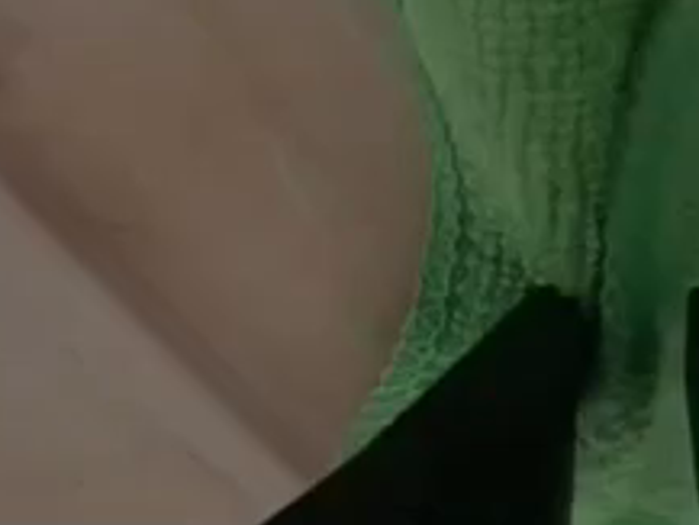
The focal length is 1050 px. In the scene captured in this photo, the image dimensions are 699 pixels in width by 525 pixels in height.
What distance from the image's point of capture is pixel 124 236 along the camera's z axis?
12.9 centimetres

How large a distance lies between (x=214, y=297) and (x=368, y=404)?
24mm

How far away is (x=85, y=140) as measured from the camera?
0.122 metres

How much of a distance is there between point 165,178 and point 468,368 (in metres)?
0.053

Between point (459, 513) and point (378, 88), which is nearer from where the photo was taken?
point (459, 513)

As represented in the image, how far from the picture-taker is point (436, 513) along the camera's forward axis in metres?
0.062

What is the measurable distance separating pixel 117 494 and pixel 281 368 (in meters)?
0.035

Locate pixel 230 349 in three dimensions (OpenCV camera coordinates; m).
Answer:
(-0.014, 0.011, 0.136)

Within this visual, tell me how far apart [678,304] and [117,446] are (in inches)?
3.08

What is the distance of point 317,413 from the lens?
0.460 feet

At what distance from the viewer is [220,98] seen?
4.54 inches

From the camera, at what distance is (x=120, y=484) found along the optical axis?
0.155 metres

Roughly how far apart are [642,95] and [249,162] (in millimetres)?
44

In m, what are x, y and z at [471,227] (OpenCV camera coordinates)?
(0.014, -0.004, 0.115)

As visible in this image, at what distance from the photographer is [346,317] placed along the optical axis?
0.426 feet

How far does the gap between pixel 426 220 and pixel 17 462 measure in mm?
72

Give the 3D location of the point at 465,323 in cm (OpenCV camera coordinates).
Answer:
(1.4, 0.7, 12.2)

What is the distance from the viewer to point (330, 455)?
0.473 feet

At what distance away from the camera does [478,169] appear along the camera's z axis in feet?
0.361
